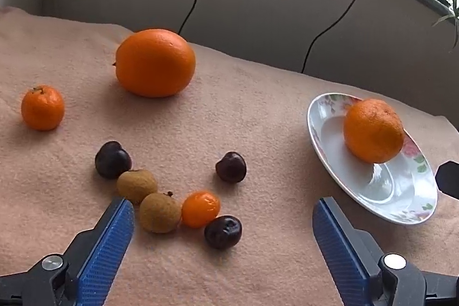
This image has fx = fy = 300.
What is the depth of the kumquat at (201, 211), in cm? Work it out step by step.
True size ≈ 2.5 cm
Edges: (201, 191), (201, 228)
Size in pixels = 228 - 191 = 37 px
Depth = focal length * true size / size in pixels = 300 * 2.5 / 37 = 20.3 cm
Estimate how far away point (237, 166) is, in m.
0.231
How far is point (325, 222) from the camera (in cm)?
9.1
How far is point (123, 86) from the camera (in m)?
0.262
